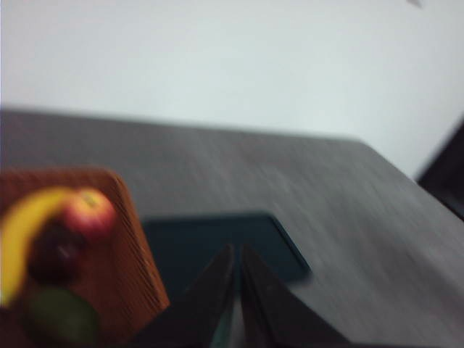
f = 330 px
### pointing at the basket at pixel <135, 267>: required horizontal and vertical move
left 12.3 cm, down 17.3 cm

### What depth would a depth sensor at the camera report for the basket at pixel <135, 267>?
39.6 cm

### Identify whether the dark tray at pixel <188, 246> is left or right of the gripper in the image.
left

